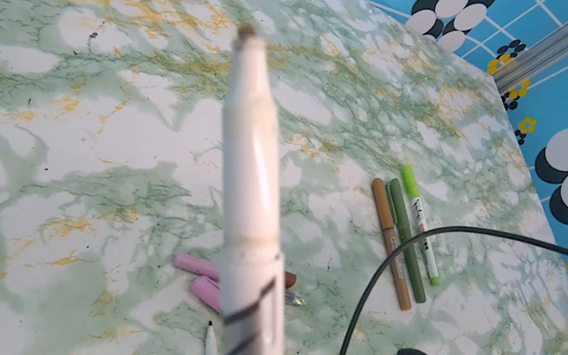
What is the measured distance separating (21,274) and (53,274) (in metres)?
0.018

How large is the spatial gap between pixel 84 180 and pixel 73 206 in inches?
0.84

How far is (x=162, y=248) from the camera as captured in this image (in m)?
0.297

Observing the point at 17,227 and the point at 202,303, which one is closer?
the point at 17,227

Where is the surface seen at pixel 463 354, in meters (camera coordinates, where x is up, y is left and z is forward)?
(-0.186, -0.198, 0.462)

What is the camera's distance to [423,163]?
57.8cm

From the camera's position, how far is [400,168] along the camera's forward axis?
54.0 cm

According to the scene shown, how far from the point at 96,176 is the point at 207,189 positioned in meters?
0.093

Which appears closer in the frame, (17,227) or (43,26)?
(17,227)

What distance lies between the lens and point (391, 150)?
1.785 feet

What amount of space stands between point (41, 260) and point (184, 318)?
10.3 cm

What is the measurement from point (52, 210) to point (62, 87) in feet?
0.316

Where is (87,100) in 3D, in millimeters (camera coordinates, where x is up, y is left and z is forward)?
(57, 156, 310)

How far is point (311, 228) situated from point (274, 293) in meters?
0.340

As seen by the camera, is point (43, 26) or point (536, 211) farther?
point (536, 211)

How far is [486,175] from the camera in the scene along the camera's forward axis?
682 mm

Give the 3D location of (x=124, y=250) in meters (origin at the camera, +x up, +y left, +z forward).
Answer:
(-0.049, 0.115, 0.278)

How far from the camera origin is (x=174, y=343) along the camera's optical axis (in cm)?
27.3

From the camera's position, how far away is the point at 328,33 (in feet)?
1.867

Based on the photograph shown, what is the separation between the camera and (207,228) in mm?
328

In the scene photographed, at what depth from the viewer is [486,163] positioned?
702 millimetres

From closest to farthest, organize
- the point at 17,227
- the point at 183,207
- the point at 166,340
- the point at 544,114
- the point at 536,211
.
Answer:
the point at 17,227
the point at 166,340
the point at 183,207
the point at 536,211
the point at 544,114

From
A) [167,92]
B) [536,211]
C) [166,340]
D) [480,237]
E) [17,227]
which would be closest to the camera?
[17,227]
